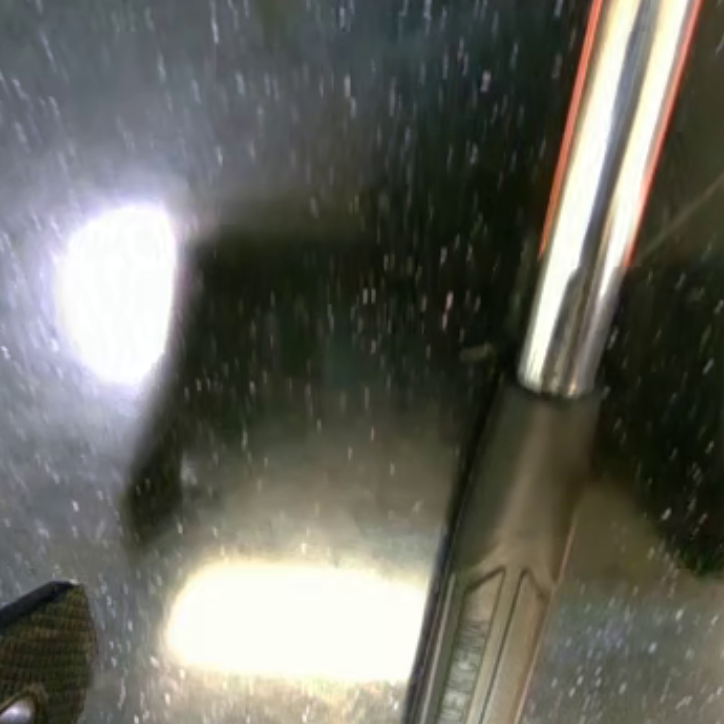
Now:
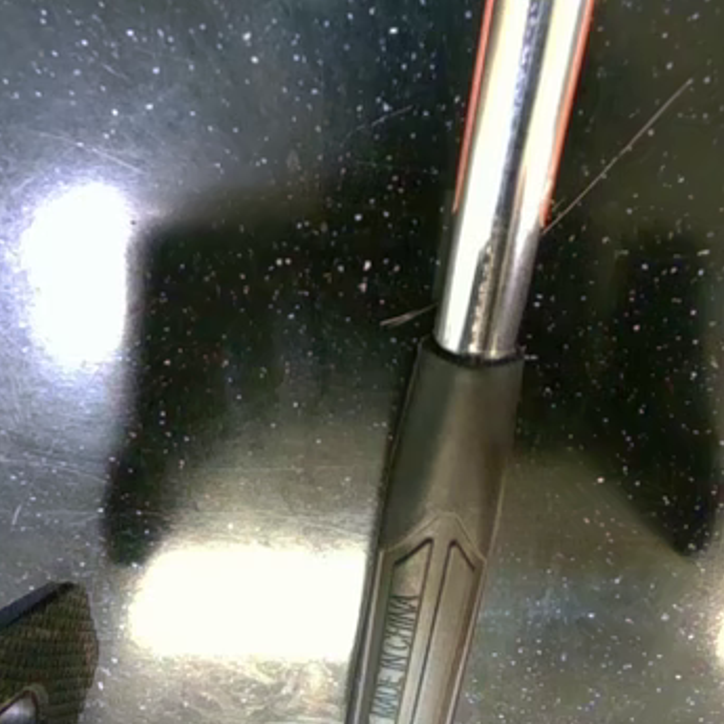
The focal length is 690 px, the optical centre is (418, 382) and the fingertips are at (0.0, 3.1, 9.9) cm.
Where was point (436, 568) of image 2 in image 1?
[507, 595]
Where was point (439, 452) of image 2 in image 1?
[516, 484]
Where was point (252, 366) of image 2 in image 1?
[327, 389]
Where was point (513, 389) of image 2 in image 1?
[590, 426]
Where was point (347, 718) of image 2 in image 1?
out of view
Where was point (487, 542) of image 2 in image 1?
[557, 572]
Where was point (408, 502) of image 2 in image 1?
[482, 531]
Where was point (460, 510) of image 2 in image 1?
[534, 541]
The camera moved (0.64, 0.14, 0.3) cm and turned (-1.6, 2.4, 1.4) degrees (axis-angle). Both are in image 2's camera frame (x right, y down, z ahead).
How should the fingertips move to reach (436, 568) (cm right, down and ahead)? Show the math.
Same point in image 1: (507, 595)
Lens distortion: small
Without the rotation = (507, 595) rotated by (1.6, -2.4, -1.4) degrees = (482, 571)
Shift in x = 482 - 436 = 46 px
Pixels from centre = 482 - 418 = 64 px
Depth = (focal length * move right - pixels from centre * move ahead) / shift = (690 * 0.64 - 64 * 0.3) / 46 = (441.6 - 19.2) / 46 = 422.4 / 46 = 9.2 cm
Right of the camera = (x - centre x) * depth / focal length = (436 - 418) * 9.2 / 690 = 0.2 cm
Down from the camera = (y - centre y) * depth / focal length = (568 - 382) * 9.2 / 690 = 2.5 cm
Offset = (right, down, depth) - fingertips = (0.2, 2.5, 9.2) - (0.0, 3.1, 9.9) = (0.2, -0.6, -0.7) cm
Between the fingers? yes
